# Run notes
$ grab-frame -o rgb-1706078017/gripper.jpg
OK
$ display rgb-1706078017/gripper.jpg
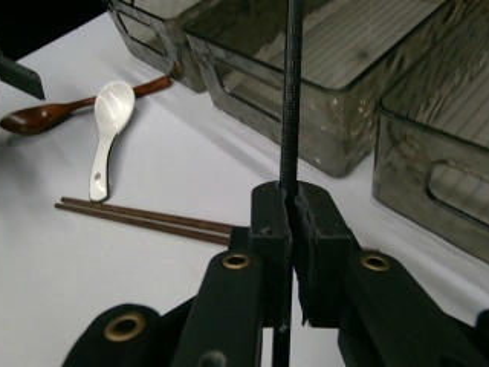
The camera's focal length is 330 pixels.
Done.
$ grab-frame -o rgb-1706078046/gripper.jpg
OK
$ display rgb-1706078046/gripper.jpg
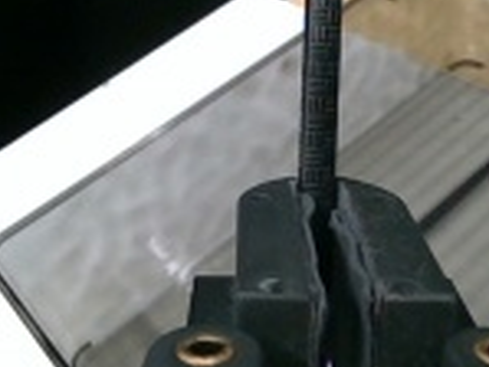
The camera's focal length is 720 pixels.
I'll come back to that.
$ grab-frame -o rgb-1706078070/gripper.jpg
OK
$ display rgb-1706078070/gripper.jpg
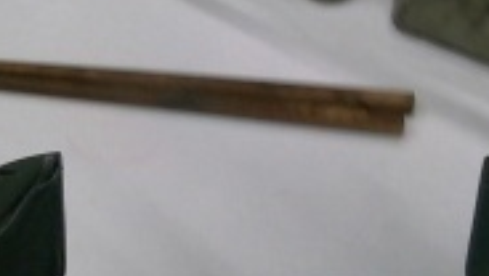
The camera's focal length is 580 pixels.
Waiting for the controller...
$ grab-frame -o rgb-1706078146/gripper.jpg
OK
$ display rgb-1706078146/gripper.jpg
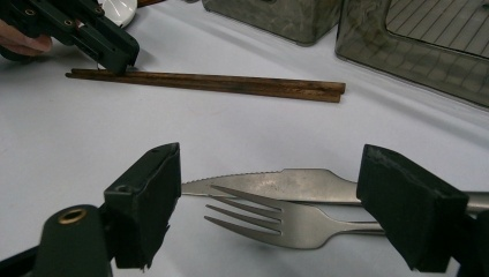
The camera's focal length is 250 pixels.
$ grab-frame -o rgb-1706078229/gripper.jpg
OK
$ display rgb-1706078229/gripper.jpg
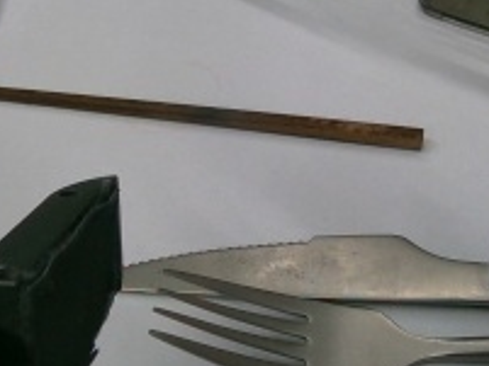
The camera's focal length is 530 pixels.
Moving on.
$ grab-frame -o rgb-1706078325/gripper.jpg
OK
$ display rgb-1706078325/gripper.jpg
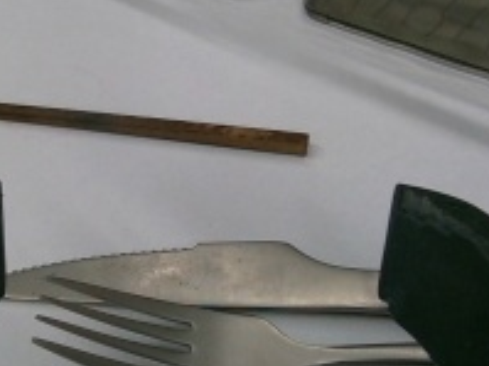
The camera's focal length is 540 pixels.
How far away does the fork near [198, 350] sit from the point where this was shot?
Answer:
approximately 136 millimeters
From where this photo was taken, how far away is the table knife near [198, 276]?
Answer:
approximately 150 millimeters
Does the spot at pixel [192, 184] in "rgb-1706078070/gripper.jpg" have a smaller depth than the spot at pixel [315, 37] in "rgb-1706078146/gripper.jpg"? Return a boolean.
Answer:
true
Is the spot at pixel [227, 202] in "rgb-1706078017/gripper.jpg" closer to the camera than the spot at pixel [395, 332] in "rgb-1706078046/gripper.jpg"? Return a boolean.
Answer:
false
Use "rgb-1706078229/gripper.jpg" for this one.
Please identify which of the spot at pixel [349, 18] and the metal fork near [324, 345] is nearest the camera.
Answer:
the metal fork near [324, 345]
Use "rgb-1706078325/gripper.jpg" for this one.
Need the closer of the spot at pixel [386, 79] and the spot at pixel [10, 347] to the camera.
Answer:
the spot at pixel [10, 347]
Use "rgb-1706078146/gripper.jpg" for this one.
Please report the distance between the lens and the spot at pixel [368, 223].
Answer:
approximately 121 millimeters
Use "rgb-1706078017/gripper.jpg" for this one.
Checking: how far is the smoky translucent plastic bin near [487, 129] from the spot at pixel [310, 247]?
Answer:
approximately 221 millimeters
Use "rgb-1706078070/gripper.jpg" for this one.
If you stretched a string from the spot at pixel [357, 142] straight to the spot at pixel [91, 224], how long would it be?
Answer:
approximately 87 millimeters
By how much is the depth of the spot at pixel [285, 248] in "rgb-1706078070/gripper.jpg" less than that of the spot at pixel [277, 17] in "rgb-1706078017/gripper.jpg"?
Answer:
147 millimeters
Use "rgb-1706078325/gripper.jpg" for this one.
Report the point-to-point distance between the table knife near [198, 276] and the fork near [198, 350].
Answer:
approximately 21 millimeters
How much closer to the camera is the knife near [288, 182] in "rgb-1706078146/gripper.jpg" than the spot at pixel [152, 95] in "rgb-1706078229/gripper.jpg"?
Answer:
65 millimeters
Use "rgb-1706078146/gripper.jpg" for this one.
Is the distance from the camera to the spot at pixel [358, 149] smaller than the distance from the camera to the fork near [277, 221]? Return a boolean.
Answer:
false
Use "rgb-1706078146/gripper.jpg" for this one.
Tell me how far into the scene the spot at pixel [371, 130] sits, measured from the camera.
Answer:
approximately 156 millimeters
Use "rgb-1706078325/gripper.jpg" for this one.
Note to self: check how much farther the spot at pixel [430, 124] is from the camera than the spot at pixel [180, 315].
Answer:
approximately 44 millimeters
